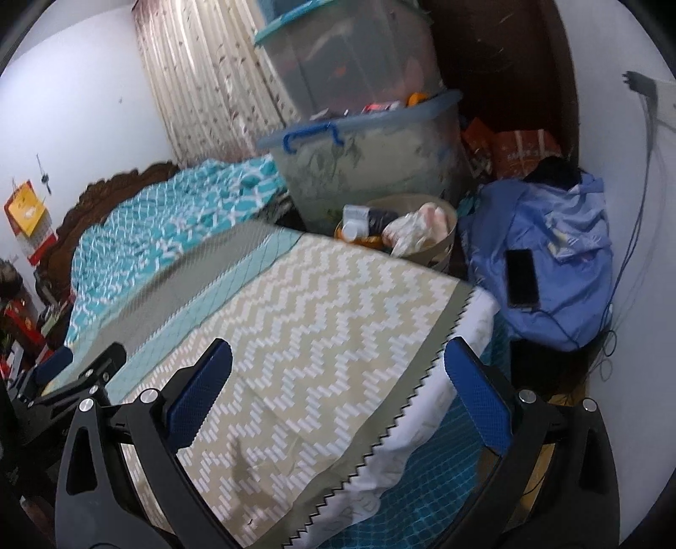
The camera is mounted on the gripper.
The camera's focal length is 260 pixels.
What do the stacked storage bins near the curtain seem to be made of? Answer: They seem to be made of clear plastic.
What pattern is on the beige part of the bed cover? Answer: A white zigzag pattern
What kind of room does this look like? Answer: It looks like a bedroom.
Camera distance of the spot at (x=408, y=230)? In centimetres, please. Round it. Answer in a sentence. Answer: From where the picture was taken, the spot at (x=408, y=230) is about 37 cm away.
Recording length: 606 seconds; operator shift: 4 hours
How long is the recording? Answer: 606 seconds
